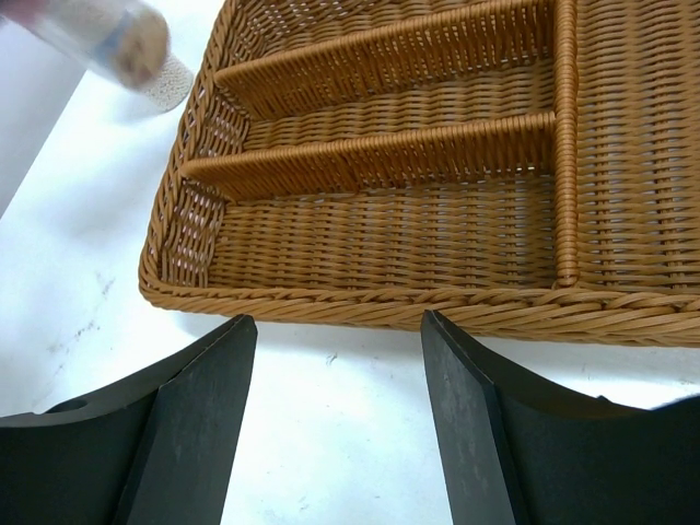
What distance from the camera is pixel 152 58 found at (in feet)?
1.373

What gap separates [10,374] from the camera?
42.7 centimetres

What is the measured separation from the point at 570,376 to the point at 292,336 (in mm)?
173

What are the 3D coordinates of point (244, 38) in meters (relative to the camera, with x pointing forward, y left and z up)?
(0.376, 0.095, 0.200)

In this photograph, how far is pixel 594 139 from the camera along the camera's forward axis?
0.800 feet

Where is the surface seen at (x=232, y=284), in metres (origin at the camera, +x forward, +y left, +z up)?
(0.324, 0.090, -0.014)

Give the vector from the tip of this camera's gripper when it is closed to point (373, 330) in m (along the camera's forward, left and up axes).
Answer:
(0.124, -0.019, -0.022)

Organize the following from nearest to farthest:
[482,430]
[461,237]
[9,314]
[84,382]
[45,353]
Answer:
[482,430], [461,237], [84,382], [45,353], [9,314]

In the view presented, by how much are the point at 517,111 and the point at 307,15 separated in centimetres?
21.9

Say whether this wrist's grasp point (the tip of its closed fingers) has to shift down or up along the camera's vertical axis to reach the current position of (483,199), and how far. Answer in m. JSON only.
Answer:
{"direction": "up", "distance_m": 0.060}

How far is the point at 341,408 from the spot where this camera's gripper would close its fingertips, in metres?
0.134

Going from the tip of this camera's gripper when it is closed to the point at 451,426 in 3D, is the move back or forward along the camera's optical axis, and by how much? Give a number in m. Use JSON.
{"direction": "back", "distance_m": 0.043}

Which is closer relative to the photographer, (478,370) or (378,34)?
(478,370)

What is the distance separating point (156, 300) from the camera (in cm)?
28.0

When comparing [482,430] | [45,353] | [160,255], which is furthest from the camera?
[45,353]

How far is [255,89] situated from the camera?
34.1 cm

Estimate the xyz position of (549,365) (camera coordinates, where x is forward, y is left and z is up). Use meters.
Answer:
(0.224, -0.103, -0.052)

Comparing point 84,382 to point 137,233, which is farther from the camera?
point 137,233

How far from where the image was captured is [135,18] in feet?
1.309

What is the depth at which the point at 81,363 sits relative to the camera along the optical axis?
386 mm

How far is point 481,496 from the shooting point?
0.268 ft

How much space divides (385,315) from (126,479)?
0.148m

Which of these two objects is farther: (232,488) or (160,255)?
(160,255)

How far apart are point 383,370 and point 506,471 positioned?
19.6 cm

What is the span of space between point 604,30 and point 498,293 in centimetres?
19.9

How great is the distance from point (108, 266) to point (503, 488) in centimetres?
43.8

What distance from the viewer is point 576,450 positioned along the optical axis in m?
0.048
